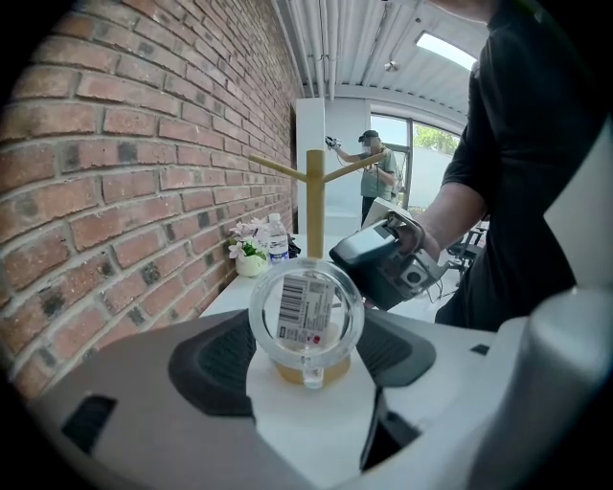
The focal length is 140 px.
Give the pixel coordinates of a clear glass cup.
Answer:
(306,320)

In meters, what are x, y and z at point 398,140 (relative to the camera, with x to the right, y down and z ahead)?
(1.885, -2.090, 2.298)

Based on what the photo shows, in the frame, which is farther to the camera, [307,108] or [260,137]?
[307,108]

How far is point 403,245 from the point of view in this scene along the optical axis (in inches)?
6.62

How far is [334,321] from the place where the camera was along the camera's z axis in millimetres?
71

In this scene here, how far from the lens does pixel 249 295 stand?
40.9 centimetres

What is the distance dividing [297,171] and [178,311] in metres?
0.398

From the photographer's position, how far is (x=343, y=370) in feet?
0.676

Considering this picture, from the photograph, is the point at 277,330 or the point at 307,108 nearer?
the point at 277,330

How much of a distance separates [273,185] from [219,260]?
25.05 inches

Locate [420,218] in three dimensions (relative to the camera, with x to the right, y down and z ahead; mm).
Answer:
(193, -40, 206)

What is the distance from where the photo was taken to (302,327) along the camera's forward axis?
7.1 cm

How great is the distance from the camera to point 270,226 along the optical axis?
1.376 ft

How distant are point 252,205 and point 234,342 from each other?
65.3 centimetres

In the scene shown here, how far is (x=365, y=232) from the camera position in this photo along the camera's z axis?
0.146 m

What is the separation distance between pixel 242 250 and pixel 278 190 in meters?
0.690

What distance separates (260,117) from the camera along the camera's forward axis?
0.587 meters

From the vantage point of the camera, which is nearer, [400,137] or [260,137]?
[260,137]
